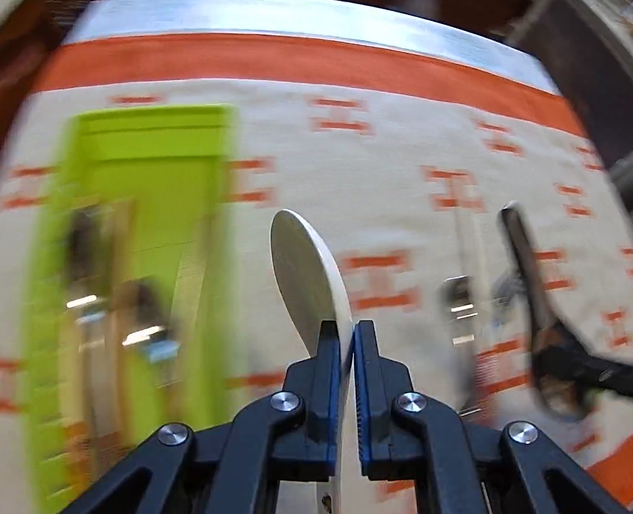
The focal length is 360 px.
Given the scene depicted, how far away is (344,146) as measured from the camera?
0.889 feet

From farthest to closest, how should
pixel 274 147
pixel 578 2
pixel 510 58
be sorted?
pixel 578 2
pixel 510 58
pixel 274 147

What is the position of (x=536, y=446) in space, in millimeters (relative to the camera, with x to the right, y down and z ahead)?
(45, 40, 57)

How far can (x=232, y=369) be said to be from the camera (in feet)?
0.64

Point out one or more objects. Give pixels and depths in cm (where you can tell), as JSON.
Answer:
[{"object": "lime green utensil tray", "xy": [138, 267], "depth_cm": 20.4}, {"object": "white ceramic spoon", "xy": [309, 281]}]

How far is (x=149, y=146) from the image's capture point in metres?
0.22

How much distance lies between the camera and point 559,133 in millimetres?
357

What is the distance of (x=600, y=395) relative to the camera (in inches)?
9.01

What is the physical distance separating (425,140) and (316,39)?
0.522 ft

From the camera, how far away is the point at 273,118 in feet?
0.88

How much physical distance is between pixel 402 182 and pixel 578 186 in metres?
0.24

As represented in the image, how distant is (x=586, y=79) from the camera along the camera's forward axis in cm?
60.3

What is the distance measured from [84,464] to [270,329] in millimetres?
145

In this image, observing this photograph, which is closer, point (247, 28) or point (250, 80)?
point (250, 80)

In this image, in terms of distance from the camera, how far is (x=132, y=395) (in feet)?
0.58

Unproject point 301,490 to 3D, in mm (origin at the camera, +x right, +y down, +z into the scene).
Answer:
(-11, 135, 175)

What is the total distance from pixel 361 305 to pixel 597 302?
24.8 cm

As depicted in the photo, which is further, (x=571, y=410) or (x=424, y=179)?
(x=424, y=179)
